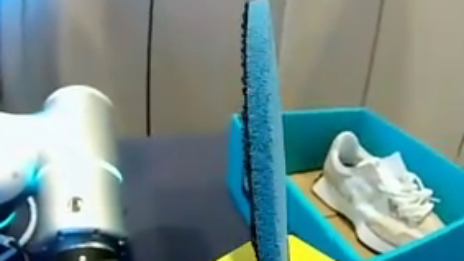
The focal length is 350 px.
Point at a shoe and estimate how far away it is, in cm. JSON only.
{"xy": [373, 191], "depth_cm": 51.9}
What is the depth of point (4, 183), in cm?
25.0
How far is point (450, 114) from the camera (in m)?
2.24
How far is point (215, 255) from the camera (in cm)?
46.4
